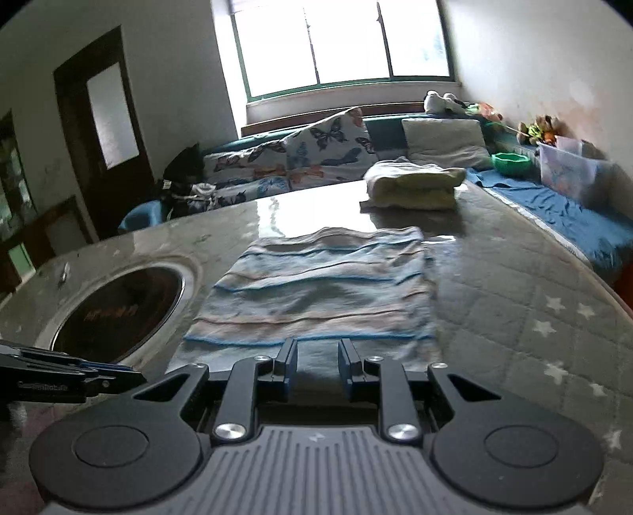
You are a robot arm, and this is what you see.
[INFO] depth margin the folded pale blanket at (415, 184) over pixel (385, 273) (centimetres): 17.0
[INFO] farther from viewpoint pixel (370, 27) vs pixel (453, 319): pixel (370, 27)
[INFO] depth at pixel (309, 21) (centimetres): 203.0
[INFO] the folded pale blanket at (415, 184) / pixel (309, 21) distance (centimetres): 279.3
